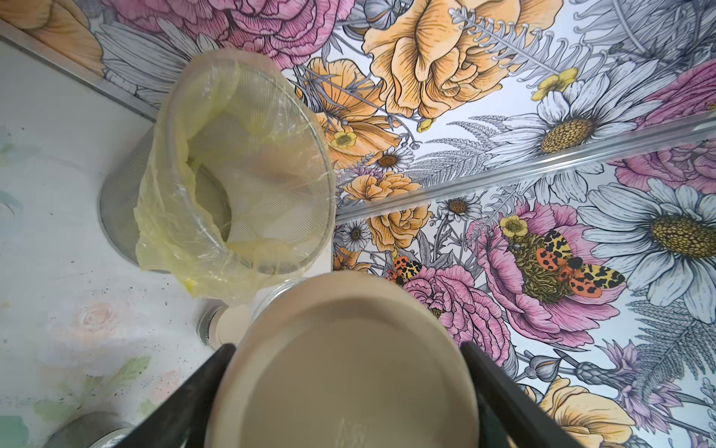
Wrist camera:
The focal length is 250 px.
Along the camera's viewing axis, the yellow bag at 170,217 is 9.3 in out.
The actual distance between the yellow bag at 170,217 and the spot at 379,270 is close to 27.0 in.
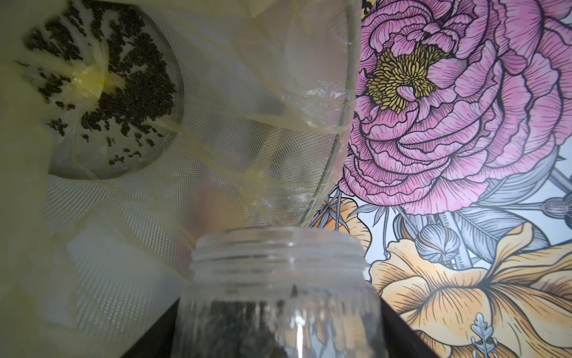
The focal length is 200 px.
Along the camera's viewing axis, the spot at 43,20 is 7.9 in out.
The actual distance between the spot at 440,114 and the spot at 428,305 is close to 10.1 in.
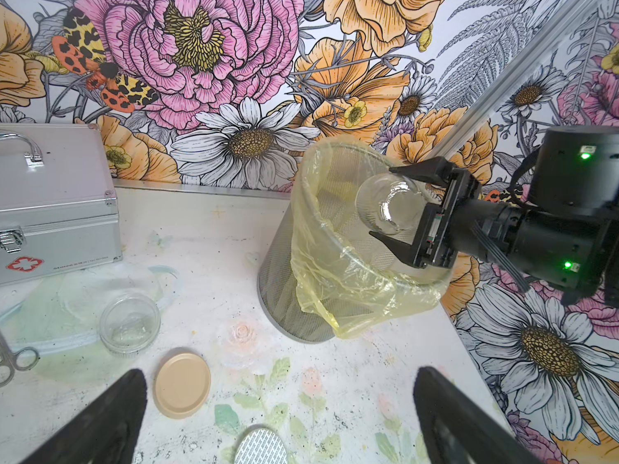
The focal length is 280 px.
Along the camera's viewing axis, the silver metal case at 5,203 is 11.7 in out.
The actual distance between the silver metal case at 5,203 and the spot at 454,232 is close to 20.6 in.
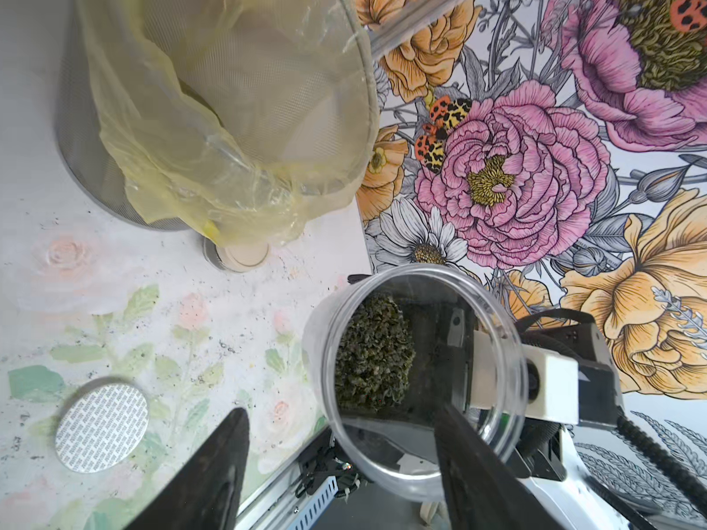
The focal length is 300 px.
Along the camera's viewing axis, the spot at 534,126 is 22.7 in out.
The actual distance between the spot at 491,474 and the spot at 625,89 is close to 26.6 in.
